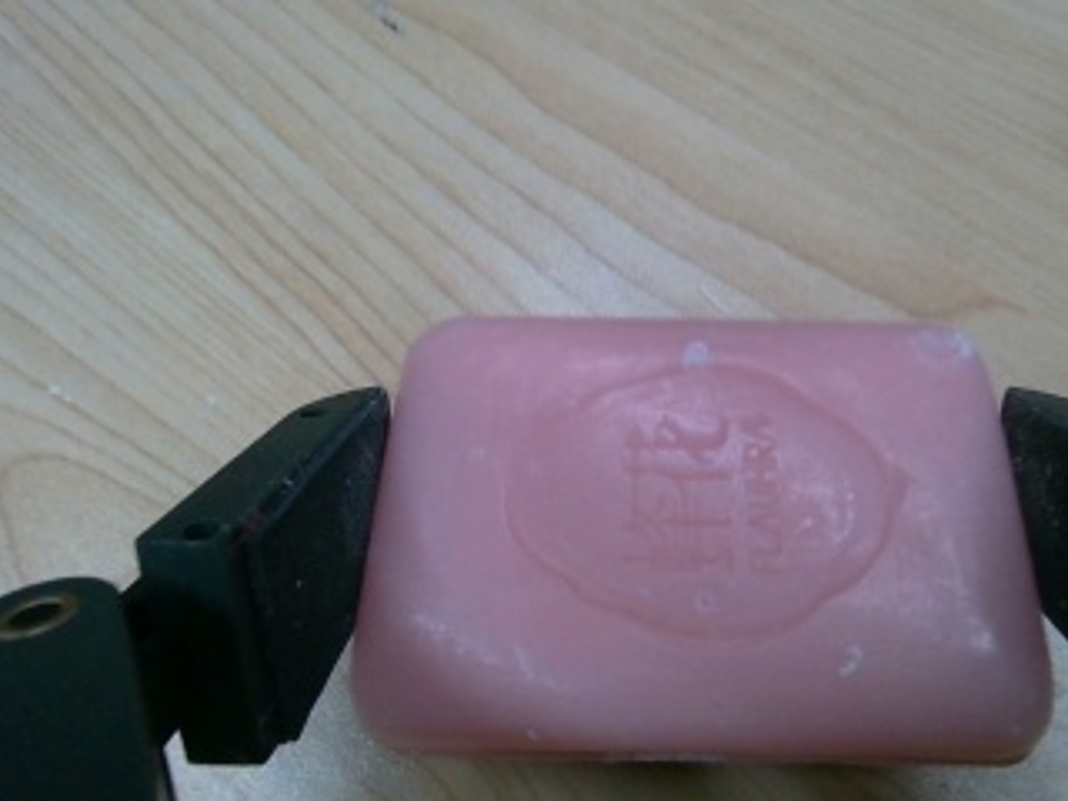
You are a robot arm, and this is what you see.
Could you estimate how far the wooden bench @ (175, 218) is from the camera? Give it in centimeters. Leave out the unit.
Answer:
13.5
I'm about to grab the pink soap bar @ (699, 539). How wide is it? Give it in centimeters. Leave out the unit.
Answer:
4.5
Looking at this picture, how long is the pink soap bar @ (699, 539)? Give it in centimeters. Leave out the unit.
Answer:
6.9
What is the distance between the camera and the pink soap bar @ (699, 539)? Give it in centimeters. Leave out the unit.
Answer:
7.4
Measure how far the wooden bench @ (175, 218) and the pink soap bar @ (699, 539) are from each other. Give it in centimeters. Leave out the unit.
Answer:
12.1
